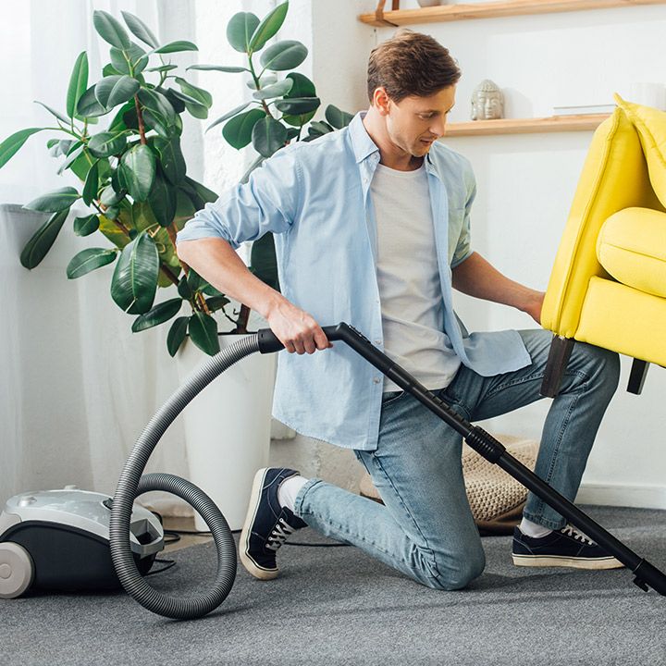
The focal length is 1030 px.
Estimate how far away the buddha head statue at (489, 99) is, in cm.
283.8
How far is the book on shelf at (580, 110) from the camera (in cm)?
274.6
